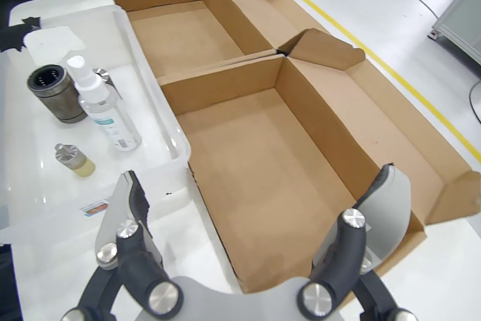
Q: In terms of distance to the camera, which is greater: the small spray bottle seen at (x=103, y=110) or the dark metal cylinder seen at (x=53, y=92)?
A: dark metal cylinder
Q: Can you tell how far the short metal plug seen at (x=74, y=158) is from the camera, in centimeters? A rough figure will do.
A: 25
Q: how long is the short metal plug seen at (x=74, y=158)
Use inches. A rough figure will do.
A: 2
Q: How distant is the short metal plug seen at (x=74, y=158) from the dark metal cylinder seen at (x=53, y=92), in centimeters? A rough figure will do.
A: 10
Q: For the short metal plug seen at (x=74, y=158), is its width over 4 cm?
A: no
